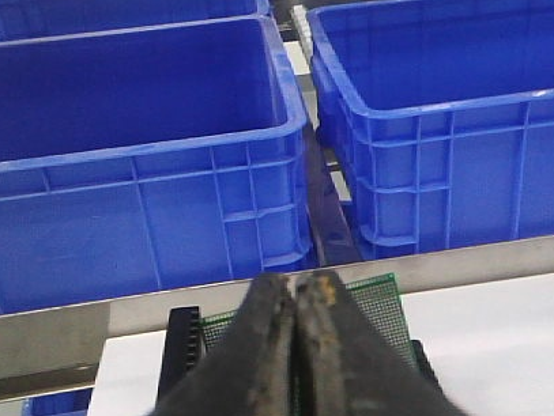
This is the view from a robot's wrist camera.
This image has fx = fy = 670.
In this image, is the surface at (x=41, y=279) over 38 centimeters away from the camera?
Yes.
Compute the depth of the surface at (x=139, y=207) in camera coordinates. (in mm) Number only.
560
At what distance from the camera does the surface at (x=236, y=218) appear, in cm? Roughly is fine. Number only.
57
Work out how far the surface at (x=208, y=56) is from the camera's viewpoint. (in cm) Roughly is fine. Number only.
80
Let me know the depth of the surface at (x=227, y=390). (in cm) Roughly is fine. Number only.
8
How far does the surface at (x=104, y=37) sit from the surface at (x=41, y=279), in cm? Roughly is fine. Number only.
32
